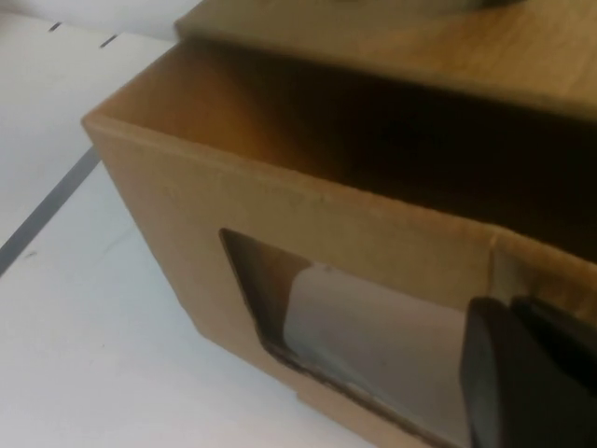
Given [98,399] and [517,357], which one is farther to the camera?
[98,399]

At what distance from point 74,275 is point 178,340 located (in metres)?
0.133

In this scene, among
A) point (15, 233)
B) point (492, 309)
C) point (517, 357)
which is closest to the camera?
point (517, 357)

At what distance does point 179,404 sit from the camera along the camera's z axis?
386mm

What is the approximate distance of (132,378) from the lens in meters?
0.407

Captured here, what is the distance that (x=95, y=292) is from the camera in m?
0.473

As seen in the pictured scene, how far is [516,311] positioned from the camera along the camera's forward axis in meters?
0.101

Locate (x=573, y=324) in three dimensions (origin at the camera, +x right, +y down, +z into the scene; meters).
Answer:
(0.046, 0.015, 0.093)

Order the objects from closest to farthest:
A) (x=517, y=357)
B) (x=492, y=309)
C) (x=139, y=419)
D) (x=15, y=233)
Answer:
(x=517, y=357) < (x=492, y=309) < (x=139, y=419) < (x=15, y=233)

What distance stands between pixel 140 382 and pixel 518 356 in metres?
0.369

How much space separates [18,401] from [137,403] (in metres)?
0.094

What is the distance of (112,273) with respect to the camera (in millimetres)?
483

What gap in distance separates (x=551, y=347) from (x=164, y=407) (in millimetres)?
347

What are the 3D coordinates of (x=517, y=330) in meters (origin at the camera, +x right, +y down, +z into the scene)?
(0.035, 0.015, 0.087)

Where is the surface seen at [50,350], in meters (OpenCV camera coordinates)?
(-0.186, 0.093, 0.441)

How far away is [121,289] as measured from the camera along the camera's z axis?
0.469 meters

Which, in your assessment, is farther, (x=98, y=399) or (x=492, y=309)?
(x=98, y=399)

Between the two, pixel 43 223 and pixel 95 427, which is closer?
pixel 95 427

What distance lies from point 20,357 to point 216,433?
0.182m

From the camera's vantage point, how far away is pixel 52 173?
23.46 inches

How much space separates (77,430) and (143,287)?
0.122 meters

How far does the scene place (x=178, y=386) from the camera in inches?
15.57

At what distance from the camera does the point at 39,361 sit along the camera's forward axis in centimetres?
43.6
